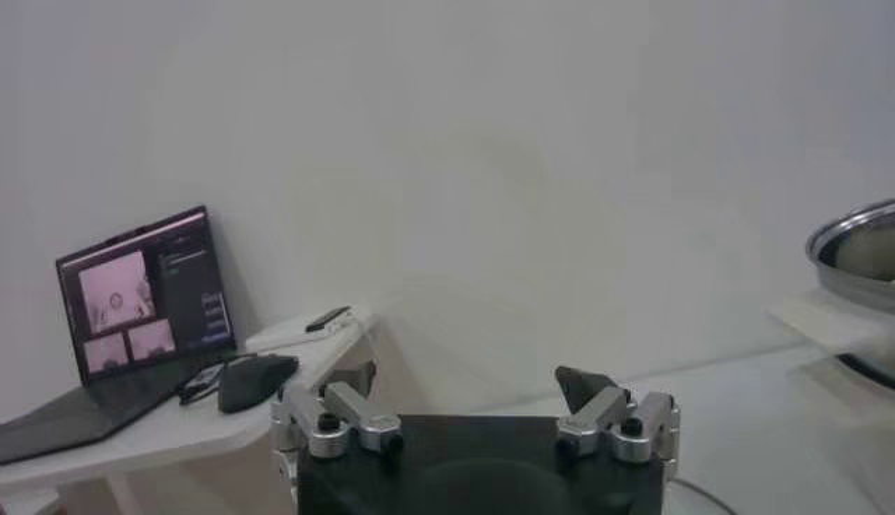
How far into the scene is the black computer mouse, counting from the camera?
19.4 in

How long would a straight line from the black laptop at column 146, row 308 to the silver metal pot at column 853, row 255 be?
39.4 in

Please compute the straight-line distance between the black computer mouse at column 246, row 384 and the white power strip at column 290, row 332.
8.3 in

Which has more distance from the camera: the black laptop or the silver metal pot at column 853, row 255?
the black laptop

